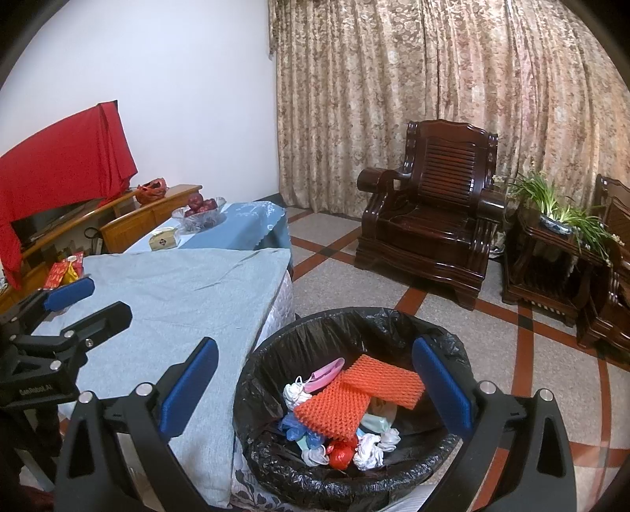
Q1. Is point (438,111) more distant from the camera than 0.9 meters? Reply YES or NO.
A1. YES

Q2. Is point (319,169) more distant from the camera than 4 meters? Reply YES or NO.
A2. NO

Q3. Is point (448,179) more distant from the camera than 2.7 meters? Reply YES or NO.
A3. NO

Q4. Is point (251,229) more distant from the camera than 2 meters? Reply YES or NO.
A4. NO

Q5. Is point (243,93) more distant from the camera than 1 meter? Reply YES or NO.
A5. YES

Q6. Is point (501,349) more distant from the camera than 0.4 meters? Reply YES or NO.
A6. YES

